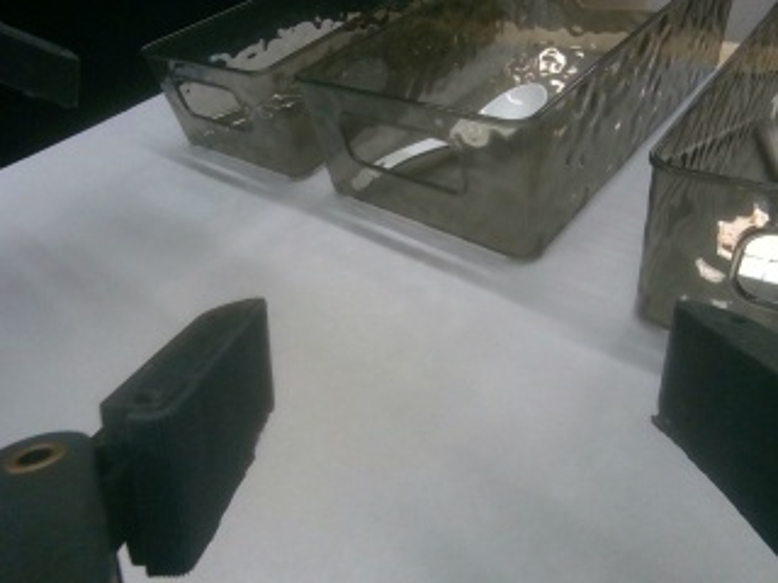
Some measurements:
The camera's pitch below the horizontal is 42 degrees.
